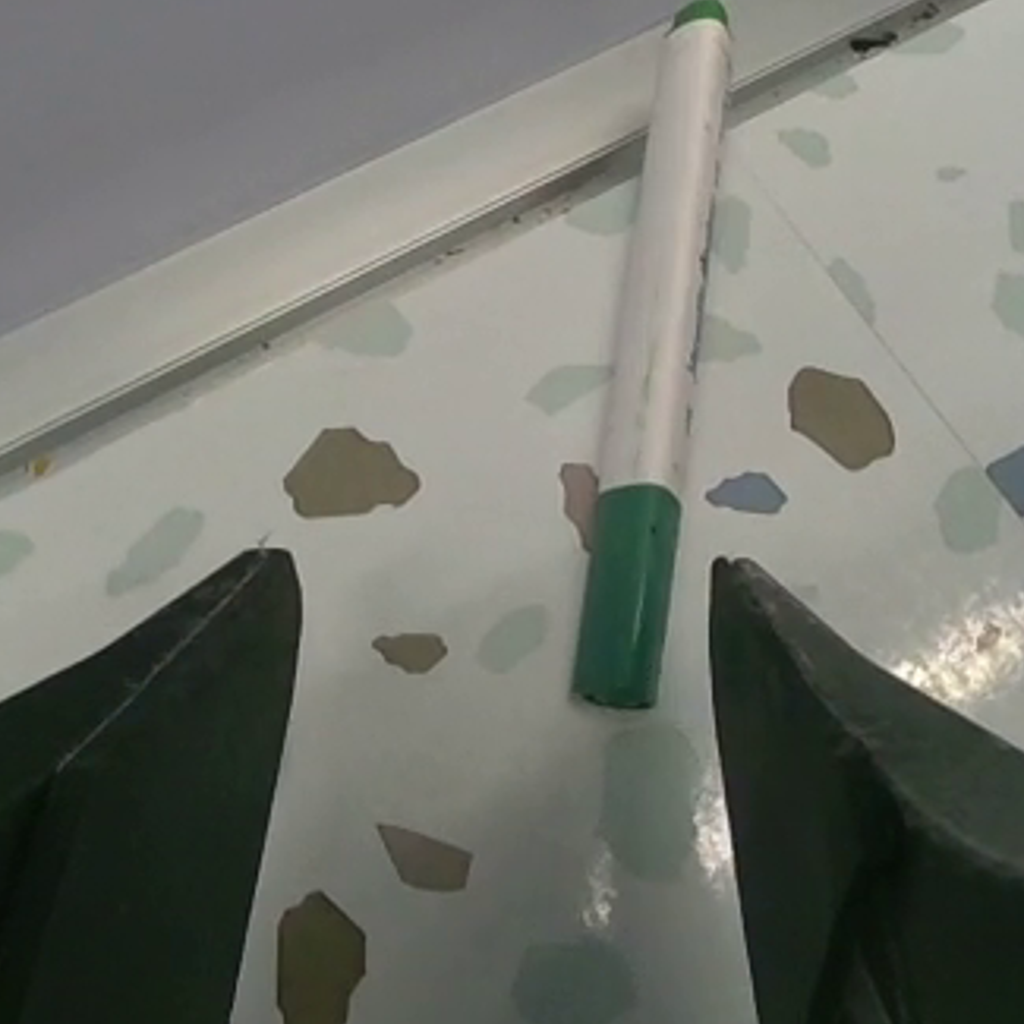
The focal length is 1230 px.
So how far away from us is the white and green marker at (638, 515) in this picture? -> 17.9cm.
